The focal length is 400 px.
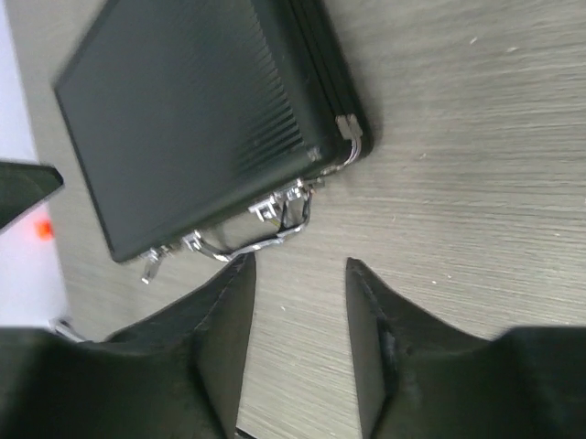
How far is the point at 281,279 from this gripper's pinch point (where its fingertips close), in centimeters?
21.4

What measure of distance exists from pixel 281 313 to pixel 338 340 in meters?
0.063

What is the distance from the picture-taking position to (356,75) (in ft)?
0.895

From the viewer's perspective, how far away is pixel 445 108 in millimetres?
240

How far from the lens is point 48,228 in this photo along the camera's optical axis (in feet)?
2.337

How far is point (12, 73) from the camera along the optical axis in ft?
2.083

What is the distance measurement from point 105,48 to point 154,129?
9.1cm

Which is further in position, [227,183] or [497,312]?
[227,183]

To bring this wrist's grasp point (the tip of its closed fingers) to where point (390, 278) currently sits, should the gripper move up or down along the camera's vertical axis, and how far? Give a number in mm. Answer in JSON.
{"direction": "down", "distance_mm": 26}

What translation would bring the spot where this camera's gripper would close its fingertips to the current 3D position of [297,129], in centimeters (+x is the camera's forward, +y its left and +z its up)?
(8.4, -0.1, 7.0)

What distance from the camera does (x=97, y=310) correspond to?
0.631m

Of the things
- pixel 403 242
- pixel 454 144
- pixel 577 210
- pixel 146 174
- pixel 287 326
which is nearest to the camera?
pixel 577 210

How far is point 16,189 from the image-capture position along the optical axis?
9.58 inches

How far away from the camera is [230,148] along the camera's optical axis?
27.3cm

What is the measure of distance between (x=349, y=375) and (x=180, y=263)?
0.229 meters

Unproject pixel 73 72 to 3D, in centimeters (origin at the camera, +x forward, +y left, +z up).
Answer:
(38.5, 21.1, 14.1)

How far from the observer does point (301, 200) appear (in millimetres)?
326

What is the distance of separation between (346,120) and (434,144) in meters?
0.059

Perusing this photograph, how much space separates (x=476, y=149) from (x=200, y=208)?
19.7cm

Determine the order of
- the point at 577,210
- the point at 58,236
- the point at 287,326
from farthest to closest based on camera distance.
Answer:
the point at 58,236 > the point at 287,326 > the point at 577,210

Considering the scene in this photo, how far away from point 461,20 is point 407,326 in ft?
0.695

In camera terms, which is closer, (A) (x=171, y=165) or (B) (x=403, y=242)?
(B) (x=403, y=242)

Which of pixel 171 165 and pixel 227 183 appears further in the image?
pixel 171 165

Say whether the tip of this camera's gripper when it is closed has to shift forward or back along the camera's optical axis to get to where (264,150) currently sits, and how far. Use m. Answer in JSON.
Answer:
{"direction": "forward", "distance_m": 0.104}

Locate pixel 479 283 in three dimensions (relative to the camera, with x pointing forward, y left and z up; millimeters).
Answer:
(250, -120, -42)

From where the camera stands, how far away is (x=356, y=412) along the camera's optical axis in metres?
0.339

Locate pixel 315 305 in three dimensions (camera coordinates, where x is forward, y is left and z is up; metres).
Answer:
(0.342, -0.020, -0.075)
